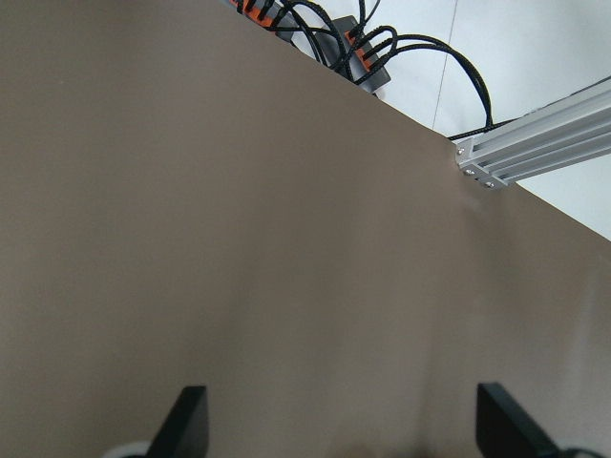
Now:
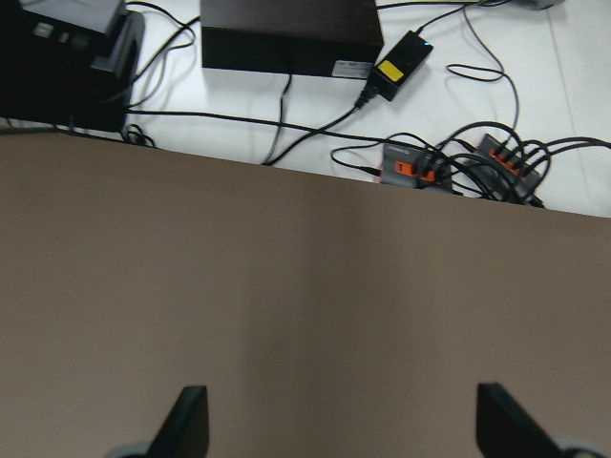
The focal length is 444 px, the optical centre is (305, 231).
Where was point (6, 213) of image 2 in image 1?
out of view
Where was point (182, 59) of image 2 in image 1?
out of view
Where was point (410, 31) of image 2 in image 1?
out of view
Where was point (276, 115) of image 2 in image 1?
out of view
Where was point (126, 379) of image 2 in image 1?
out of view
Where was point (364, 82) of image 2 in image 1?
out of view
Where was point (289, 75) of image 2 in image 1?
out of view
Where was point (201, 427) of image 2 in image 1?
on the gripper
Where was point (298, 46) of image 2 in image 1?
out of view
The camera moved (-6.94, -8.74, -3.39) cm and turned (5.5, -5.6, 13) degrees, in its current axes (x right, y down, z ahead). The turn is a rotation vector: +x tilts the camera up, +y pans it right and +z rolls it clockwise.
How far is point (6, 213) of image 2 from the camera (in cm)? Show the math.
Match in image 1: out of view, so can't triangulate
Estimated depth ≈ 35.7 cm
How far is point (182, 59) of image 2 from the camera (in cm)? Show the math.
Match in image 1: out of view, so can't triangulate
Estimated depth ≈ 54.2 cm
